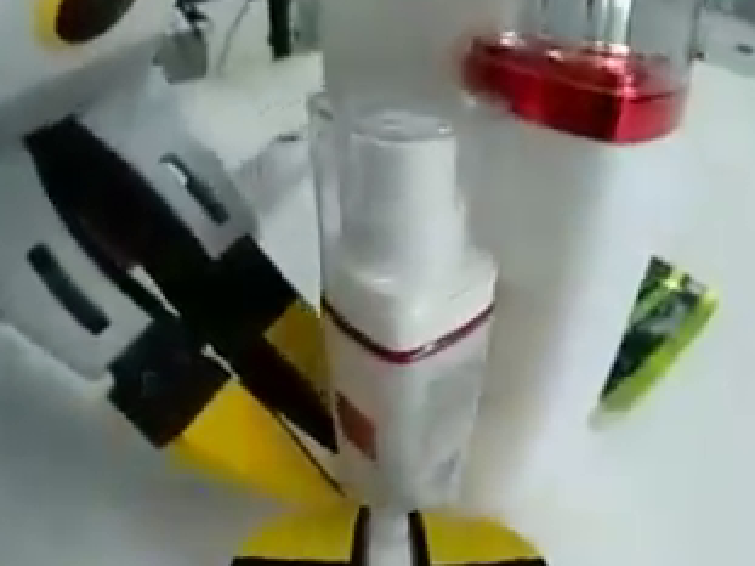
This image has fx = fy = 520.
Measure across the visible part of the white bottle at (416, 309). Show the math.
Actual size: about 3.1 cm
Edges: (324, 303), (489, 315)
Size in pixels = sqrt((489 - 324)^2 + (315 - 303)^2) = 165 px
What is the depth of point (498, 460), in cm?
12.6
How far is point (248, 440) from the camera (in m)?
0.115
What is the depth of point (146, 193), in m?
0.130
